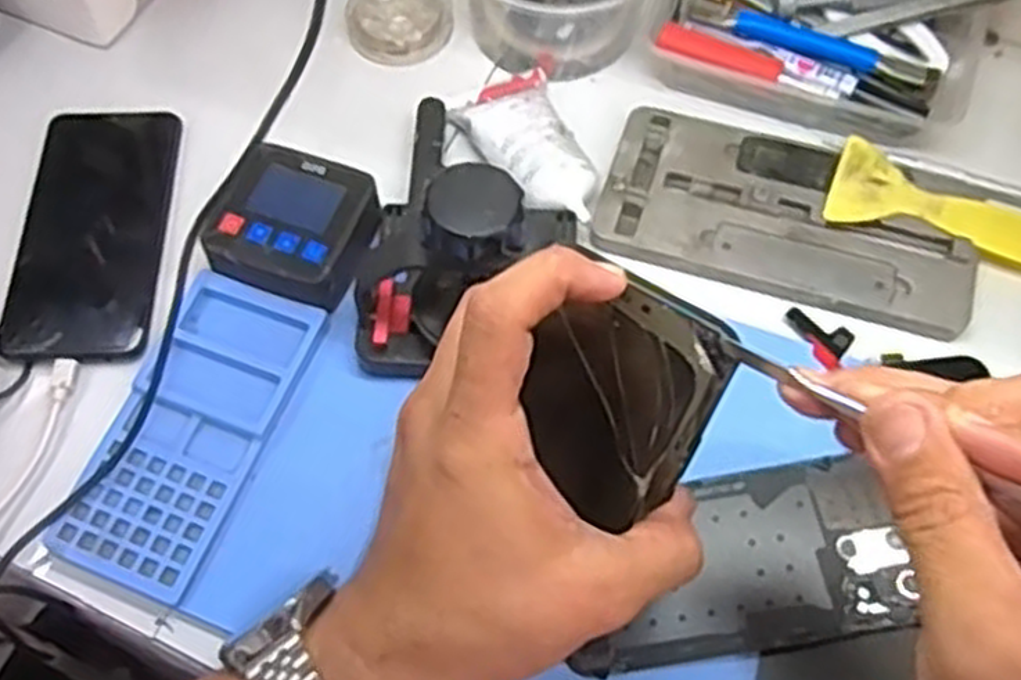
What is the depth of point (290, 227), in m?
0.473
